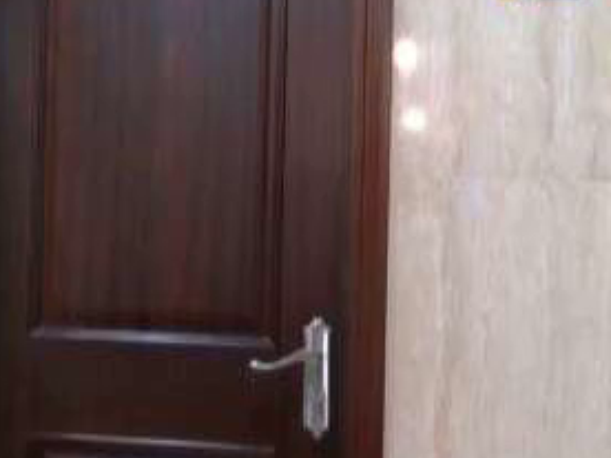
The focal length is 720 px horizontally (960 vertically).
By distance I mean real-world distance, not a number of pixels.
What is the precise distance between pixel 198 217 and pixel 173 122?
131 mm

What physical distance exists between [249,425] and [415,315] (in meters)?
0.319

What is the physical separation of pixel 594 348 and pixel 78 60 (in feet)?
3.045

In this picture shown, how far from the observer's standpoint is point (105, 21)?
129.3 cm

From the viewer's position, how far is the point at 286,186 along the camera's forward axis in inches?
47.81

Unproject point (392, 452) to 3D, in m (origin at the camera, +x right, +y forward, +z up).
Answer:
(0.132, 1.050, -0.251)

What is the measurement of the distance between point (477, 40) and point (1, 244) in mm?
843

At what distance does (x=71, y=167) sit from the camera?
4.179ft

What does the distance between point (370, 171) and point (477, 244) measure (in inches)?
7.05

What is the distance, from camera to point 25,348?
1.250 m

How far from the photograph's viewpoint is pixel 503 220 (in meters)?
1.066

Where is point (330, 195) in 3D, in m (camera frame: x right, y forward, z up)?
(0.044, 1.201, 0.040)

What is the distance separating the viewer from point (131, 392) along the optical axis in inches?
47.86

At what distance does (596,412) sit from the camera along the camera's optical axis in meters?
1.016

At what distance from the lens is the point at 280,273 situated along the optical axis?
3.940ft

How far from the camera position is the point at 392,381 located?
41.81 inches

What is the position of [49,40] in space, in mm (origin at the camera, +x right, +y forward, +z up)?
(-445, 1303, 243)

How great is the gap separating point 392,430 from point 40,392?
617 millimetres
